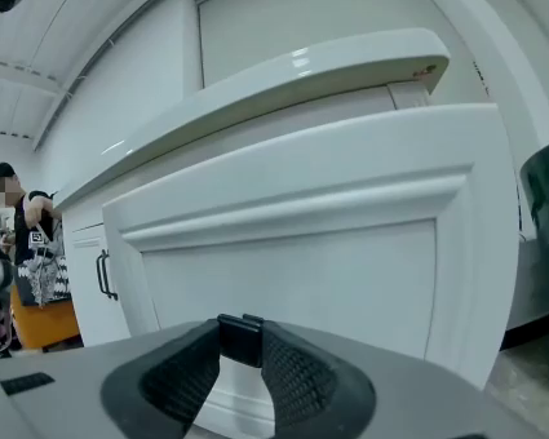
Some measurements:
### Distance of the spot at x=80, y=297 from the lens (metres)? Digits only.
0.424

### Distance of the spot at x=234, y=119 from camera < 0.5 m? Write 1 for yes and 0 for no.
1

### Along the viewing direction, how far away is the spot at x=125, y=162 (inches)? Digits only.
11.4

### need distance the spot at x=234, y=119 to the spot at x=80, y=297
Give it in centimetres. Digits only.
71.7

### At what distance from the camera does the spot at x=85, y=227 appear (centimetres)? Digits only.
39.5

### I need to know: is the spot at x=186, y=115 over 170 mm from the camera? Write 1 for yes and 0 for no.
1

